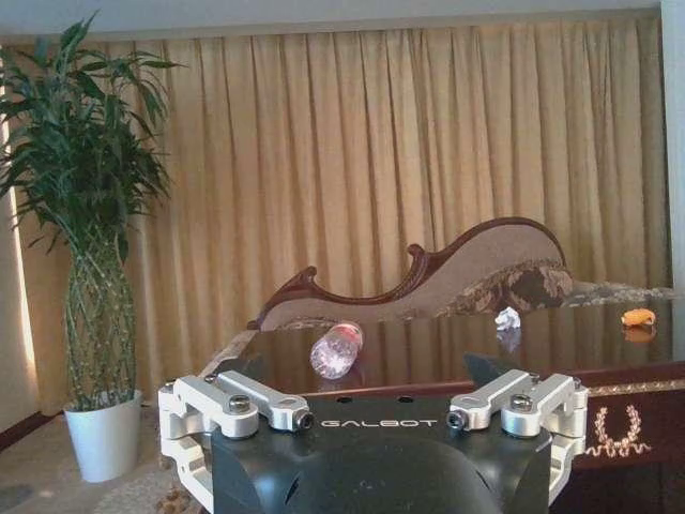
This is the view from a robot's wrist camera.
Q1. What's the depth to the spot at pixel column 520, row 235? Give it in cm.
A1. I'd estimate 220 cm.

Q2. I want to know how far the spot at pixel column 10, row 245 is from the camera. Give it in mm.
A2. I'd say 2493 mm.

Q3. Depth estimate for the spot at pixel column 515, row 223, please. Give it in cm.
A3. Roughly 223 cm from the viewpoint.

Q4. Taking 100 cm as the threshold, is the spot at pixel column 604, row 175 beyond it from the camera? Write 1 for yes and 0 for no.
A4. 1

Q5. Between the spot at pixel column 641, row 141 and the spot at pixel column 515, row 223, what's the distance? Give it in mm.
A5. Close to 1344 mm.

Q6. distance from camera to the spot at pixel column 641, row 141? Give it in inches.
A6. Roughly 110 in.

